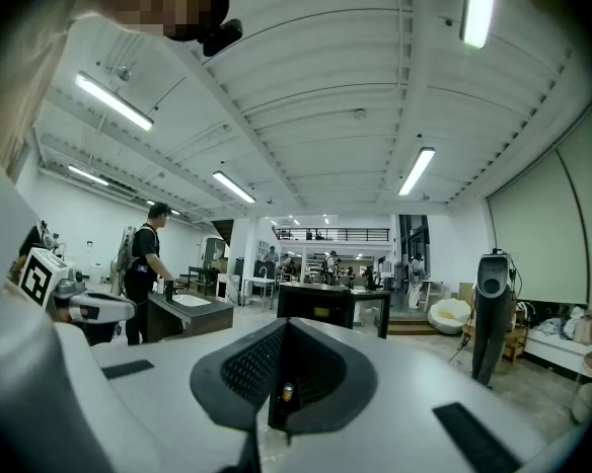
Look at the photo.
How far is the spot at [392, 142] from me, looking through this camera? The depth is 199.1 cm.
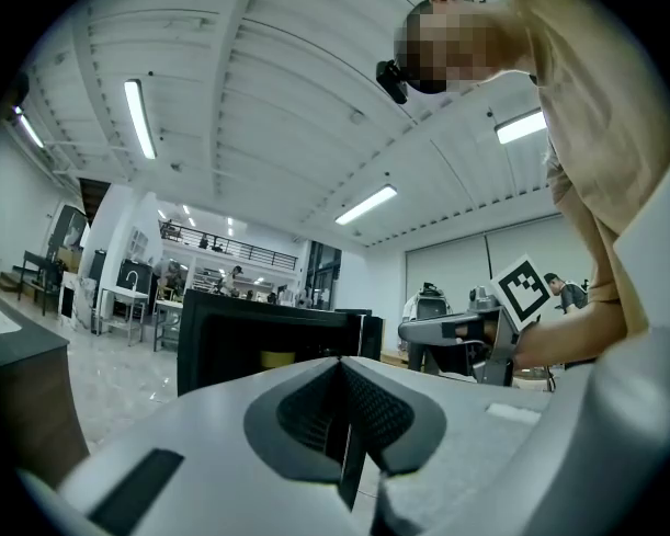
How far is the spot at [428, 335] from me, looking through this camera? The depth is 17.3 cm.
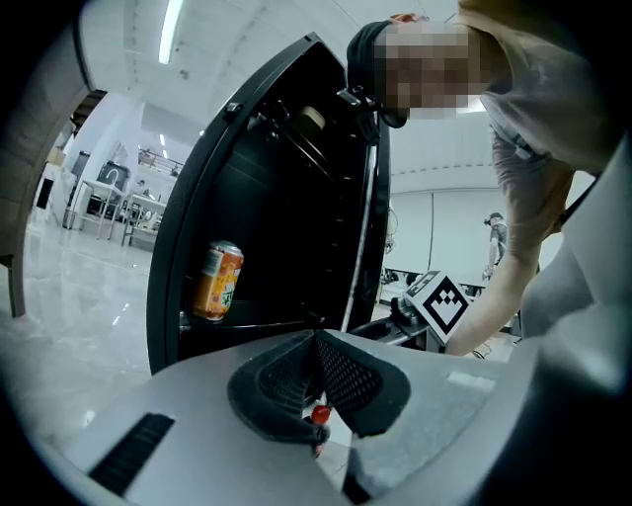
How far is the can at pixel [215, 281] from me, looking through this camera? The depth is 17.9 cm.
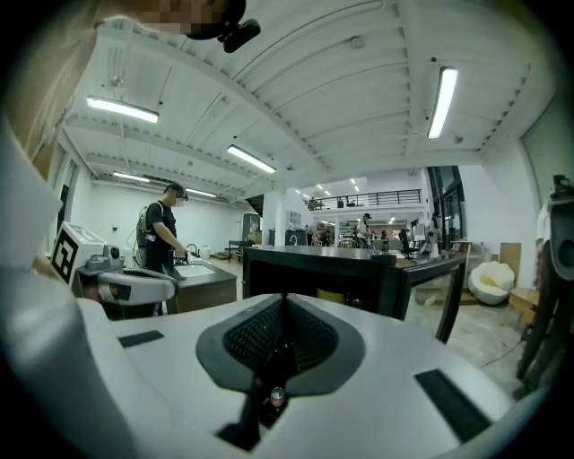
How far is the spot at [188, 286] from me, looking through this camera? The depth is 80.1 cm.
